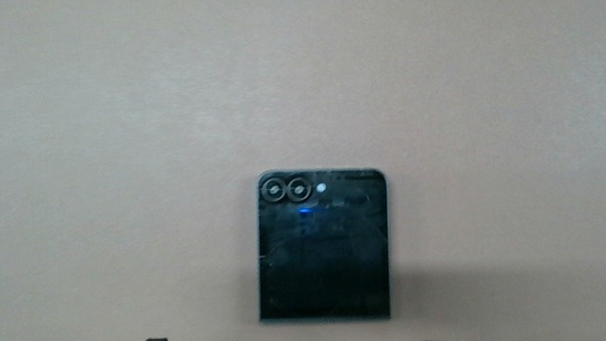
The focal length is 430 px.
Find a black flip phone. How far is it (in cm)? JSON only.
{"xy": [321, 216], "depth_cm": 24.0}
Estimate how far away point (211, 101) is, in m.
0.247
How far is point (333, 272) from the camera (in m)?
0.240
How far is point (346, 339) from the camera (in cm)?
24.8
